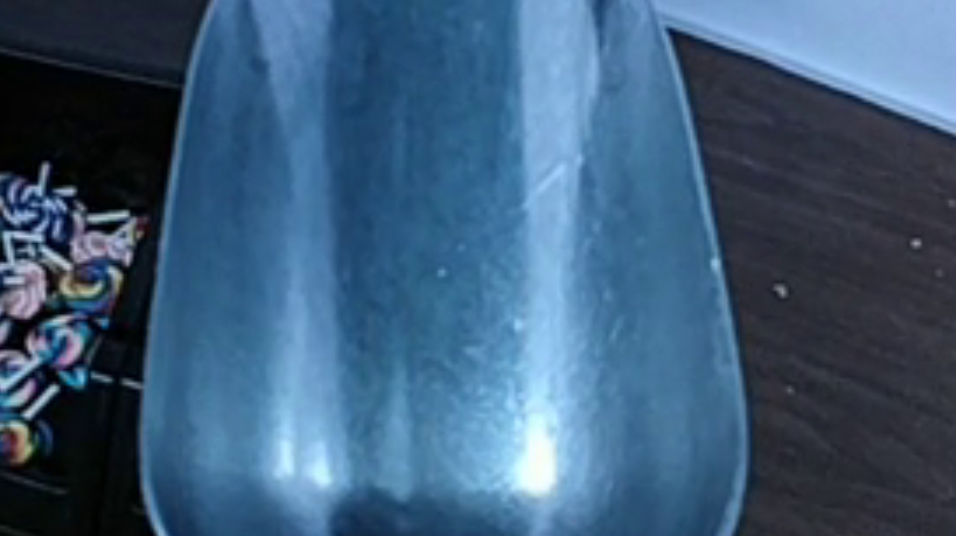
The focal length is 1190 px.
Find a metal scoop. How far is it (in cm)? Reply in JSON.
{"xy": [453, 429], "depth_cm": 12.6}
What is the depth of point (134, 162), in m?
0.464
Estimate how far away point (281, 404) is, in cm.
12.5
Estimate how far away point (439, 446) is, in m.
0.125
